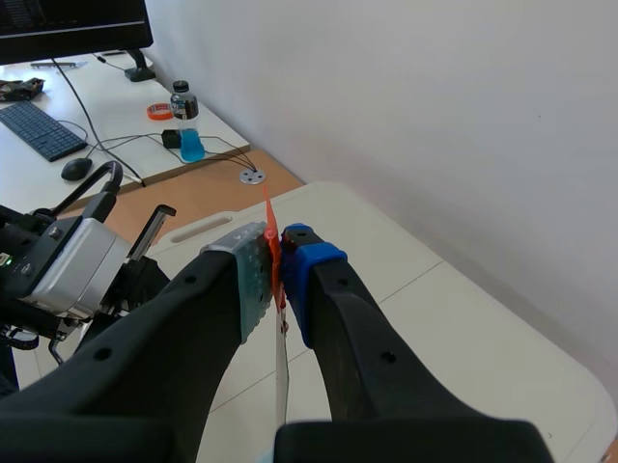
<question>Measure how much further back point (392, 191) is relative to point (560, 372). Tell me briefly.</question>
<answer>35.2 centimetres more distance.</answer>
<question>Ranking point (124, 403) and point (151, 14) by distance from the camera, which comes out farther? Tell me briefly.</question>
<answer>Point (151, 14) sits farther back.</answer>
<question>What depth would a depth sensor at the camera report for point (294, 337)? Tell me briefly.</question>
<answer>Roughly 47.4 centimetres from the viewpoint.</answer>
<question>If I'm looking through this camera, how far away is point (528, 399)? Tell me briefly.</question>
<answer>Its depth is about 43.1 centimetres.</answer>
